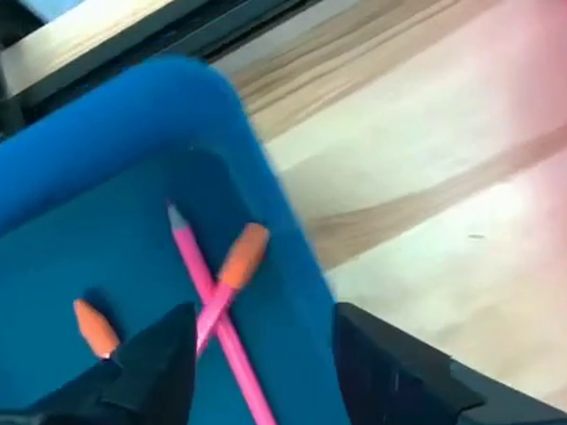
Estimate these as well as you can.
Operator: Should the operator aim the camera further right or left to push the pink pen at x=182, y=232 out of the frame sooner?
(A) left
(B) right
Robot: (B) right
Operator: To push the pink pen at x=182, y=232 off the nearer of the photo's left and right edges, which side of it do I poke, left or right?
(A) left
(B) right
Robot: (B) right
